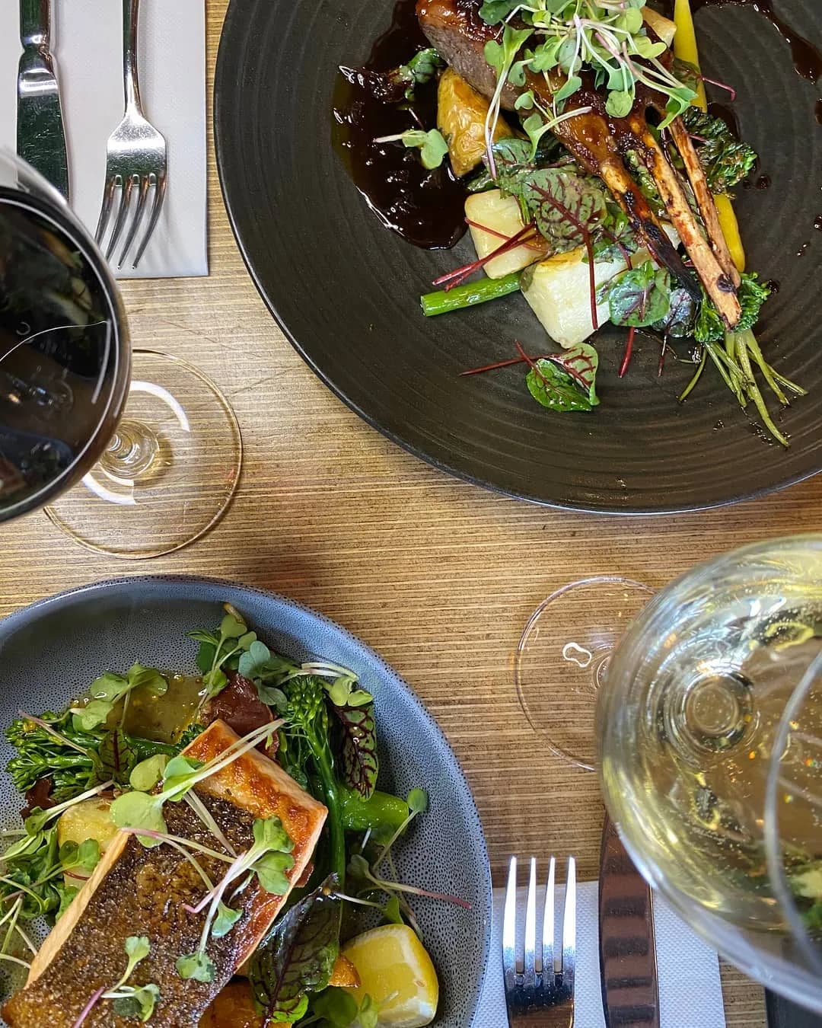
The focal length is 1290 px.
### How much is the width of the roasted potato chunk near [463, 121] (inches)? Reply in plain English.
Close to 0.9 inches.

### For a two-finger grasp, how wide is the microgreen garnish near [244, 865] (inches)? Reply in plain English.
Just about 0.8 inches.

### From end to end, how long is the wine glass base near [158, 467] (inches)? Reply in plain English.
3.1 inches, roughly.

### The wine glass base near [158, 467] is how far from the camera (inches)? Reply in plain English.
Estimated at 19.7 inches.

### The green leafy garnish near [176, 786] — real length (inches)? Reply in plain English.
close to 2.5 inches

